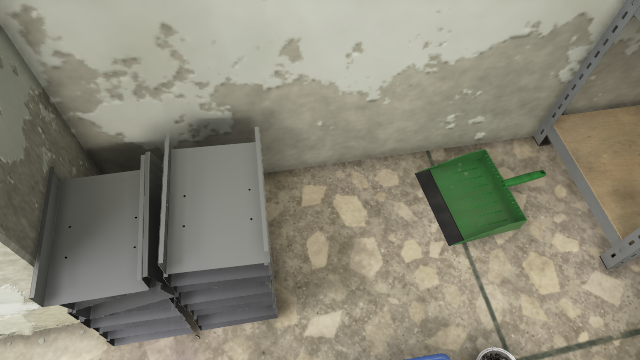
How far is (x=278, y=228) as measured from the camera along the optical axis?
48.29 inches

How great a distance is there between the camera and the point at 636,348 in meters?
1.086

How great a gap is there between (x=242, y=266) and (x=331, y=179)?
52.7 centimetres

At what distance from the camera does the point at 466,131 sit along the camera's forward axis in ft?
4.394

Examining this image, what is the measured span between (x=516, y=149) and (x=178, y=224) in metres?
1.050

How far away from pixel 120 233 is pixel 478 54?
0.884 metres

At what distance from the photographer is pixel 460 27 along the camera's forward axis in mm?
994

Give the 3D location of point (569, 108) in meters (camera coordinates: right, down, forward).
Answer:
(0.737, -0.211, 1.340)

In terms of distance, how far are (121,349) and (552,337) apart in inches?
40.15

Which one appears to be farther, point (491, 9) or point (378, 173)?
point (378, 173)

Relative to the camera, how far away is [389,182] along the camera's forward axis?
4.328 feet

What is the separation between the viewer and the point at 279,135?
1.190 meters

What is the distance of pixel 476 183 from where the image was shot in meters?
1.323

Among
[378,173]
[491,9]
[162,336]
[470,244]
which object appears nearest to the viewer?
[491,9]

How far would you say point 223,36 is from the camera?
2.943ft

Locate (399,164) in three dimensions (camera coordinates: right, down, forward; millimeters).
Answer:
(238, -46, 1355)

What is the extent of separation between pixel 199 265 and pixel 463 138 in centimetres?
90.5

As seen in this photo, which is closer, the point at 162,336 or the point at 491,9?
the point at 491,9

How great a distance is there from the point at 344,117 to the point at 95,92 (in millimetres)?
582

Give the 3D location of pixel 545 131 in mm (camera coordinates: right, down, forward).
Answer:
(678, -146, 1362)

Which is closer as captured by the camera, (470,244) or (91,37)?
(91,37)

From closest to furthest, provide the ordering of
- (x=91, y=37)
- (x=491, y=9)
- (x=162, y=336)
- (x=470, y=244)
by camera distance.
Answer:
(x=91, y=37) < (x=491, y=9) < (x=162, y=336) < (x=470, y=244)

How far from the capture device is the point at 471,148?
1.397m
